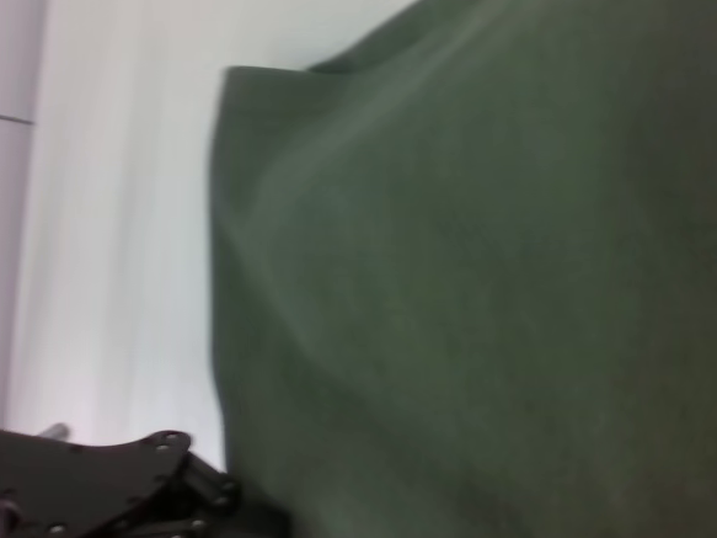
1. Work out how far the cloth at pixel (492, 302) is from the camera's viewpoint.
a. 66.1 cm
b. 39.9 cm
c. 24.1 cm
c
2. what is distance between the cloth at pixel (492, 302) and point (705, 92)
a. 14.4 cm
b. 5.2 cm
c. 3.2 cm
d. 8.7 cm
d
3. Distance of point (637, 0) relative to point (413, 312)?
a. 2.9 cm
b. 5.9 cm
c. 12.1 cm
c
